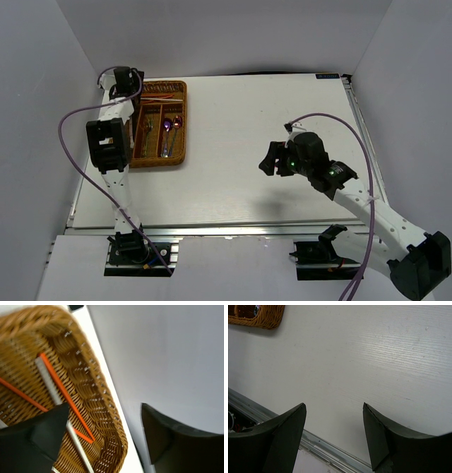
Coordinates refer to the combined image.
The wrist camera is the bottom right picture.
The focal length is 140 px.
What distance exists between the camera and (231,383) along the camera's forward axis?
0.49m

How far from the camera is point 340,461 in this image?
0.32 meters

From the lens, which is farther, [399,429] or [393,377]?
[393,377]

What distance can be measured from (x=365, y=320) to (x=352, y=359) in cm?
8.4

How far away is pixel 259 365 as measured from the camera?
0.42 m

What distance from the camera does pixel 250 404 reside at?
448mm

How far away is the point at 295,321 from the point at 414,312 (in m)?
0.28

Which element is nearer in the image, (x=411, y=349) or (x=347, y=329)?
(x=411, y=349)

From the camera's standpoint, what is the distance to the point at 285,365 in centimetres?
37.5

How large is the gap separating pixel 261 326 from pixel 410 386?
15.77 inches

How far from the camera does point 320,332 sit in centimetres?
32.6

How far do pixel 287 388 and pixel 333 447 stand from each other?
7.85 inches

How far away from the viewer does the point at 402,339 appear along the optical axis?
254 mm

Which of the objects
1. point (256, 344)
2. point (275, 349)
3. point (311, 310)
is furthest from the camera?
point (256, 344)

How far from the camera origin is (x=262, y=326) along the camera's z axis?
1.197ft

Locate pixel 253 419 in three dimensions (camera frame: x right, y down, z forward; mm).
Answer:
(-282, 92, 440)

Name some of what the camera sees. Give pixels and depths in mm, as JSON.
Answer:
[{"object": "metal rail", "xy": [315, 442], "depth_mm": 344}, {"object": "tray", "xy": [263, 319], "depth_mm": 329}]

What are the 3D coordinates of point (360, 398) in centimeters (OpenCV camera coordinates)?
(4.2, 1.7, 29.1)
